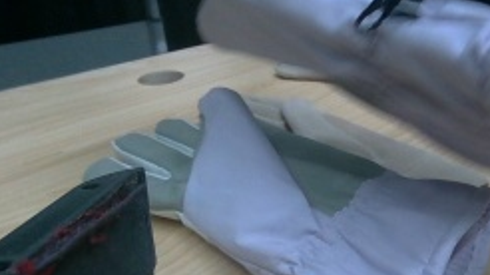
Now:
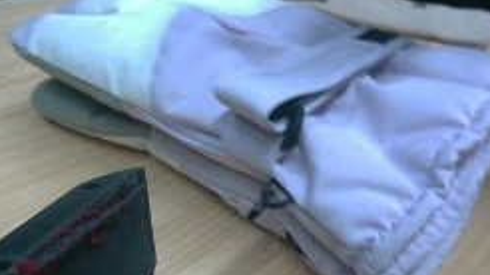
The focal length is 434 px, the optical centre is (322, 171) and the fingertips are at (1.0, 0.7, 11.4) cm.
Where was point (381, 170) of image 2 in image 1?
[383, 256]
